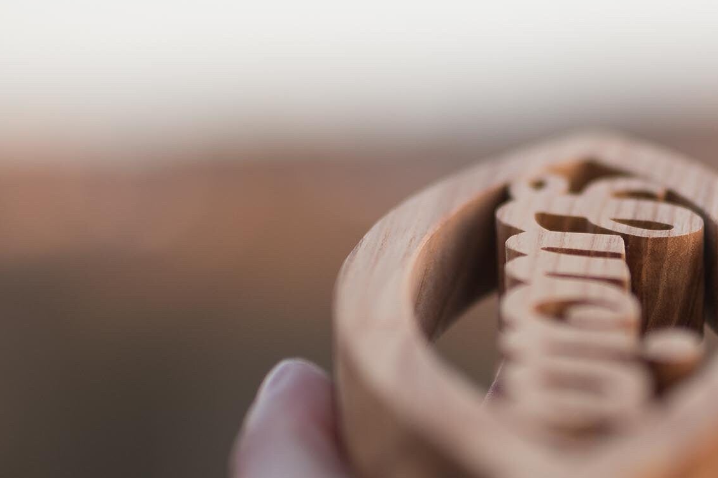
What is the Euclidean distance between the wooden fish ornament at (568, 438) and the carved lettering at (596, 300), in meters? 0.035 m
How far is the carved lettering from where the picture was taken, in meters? 0.236 m
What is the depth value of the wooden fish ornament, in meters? 0.207 m
